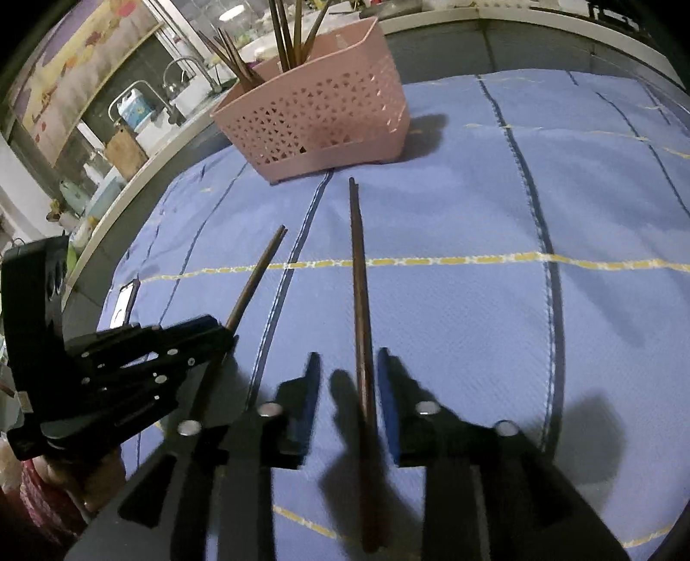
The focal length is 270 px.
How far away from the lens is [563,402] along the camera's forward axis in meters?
0.079

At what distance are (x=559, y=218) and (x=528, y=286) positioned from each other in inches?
2.12

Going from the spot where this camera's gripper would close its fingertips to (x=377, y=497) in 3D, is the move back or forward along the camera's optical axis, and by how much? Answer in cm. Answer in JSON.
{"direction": "back", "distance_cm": 3.3}

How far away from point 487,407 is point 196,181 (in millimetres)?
536

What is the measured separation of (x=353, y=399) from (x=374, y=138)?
7.24 inches

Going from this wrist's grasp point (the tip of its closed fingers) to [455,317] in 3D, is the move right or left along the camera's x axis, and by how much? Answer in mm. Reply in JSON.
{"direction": "right", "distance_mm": 51}

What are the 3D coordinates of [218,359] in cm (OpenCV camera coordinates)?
(-9.5, 4.7, 17.4)

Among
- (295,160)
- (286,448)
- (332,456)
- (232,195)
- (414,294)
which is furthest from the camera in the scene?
(232,195)

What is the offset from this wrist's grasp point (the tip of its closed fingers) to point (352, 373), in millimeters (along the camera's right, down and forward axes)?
(1, 3, 2)

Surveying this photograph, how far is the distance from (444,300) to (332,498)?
0.116 meters

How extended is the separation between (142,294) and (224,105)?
270 mm

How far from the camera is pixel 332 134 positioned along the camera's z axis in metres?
0.187

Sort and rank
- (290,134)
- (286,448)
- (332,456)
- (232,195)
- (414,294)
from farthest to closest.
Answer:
(232,195)
(290,134)
(414,294)
(332,456)
(286,448)

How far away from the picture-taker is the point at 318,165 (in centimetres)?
22.1

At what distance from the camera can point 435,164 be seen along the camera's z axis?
0.175 metres

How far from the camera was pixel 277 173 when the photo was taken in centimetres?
24.2

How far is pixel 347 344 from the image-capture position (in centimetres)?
14.0

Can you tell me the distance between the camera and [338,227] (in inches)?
7.25

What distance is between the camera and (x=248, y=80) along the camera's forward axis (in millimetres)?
202

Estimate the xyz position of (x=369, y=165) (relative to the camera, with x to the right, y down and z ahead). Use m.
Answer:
(0.018, -0.109, 0.205)

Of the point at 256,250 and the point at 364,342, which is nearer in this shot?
the point at 364,342

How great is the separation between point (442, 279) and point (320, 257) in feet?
0.272

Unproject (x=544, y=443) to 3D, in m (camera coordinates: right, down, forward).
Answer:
(0.083, 0.062, 0.075)

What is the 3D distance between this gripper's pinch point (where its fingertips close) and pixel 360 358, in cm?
0.8

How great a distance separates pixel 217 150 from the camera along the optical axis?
582 mm

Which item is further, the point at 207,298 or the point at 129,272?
the point at 129,272

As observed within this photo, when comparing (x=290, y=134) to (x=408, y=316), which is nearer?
(x=408, y=316)
